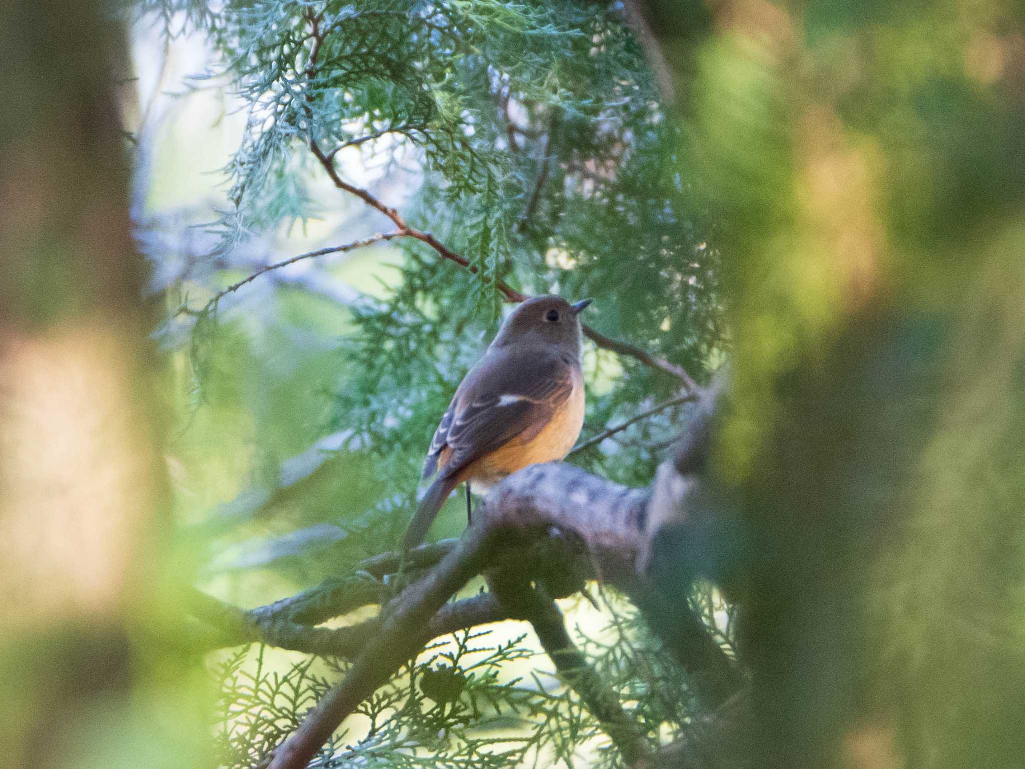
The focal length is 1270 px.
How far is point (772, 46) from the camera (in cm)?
29.4
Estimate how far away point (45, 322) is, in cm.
38.4
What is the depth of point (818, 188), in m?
0.292
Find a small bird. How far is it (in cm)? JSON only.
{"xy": [509, 406], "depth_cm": 61.9}
